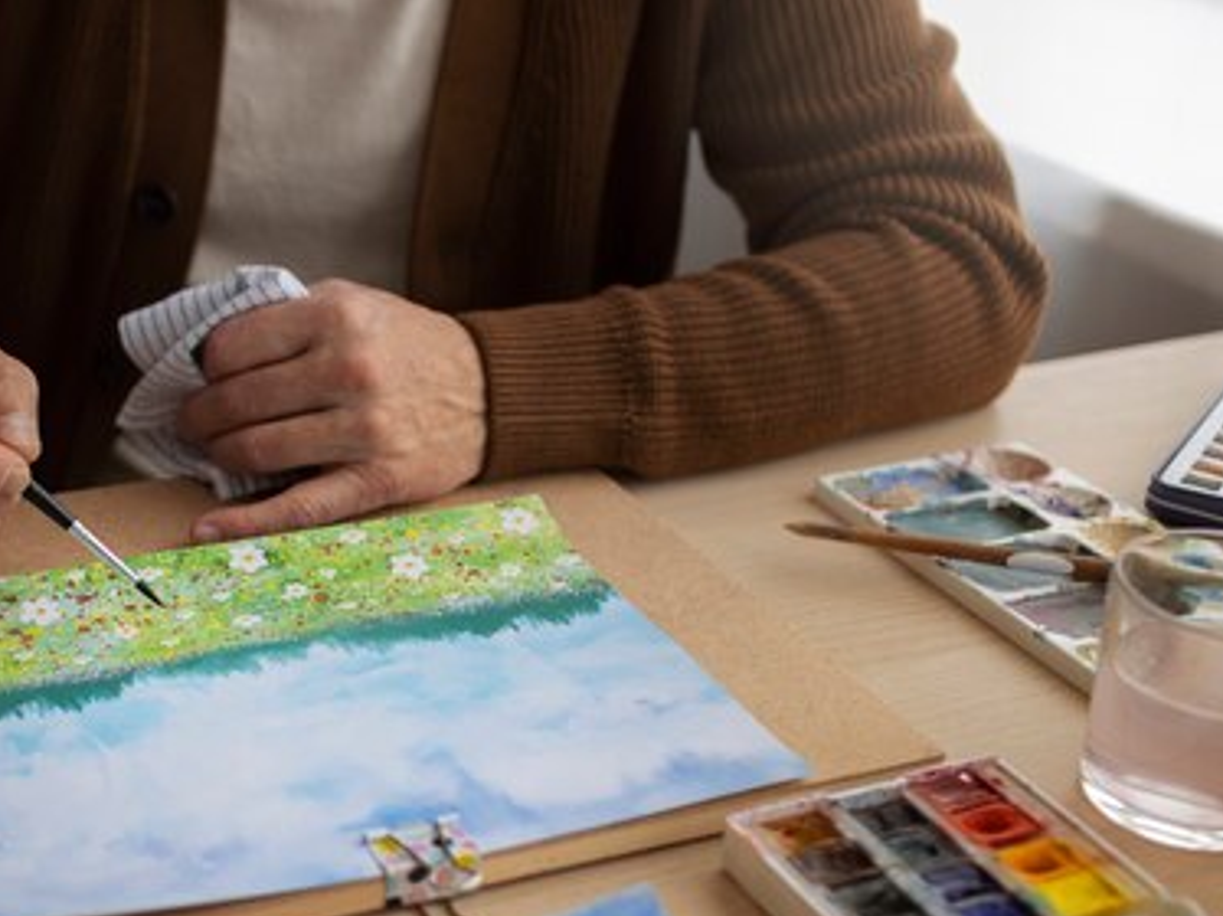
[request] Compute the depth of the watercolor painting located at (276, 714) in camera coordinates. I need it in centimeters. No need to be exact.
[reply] 85 centimeters
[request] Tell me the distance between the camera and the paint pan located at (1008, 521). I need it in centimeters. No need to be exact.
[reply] 97 centimeters
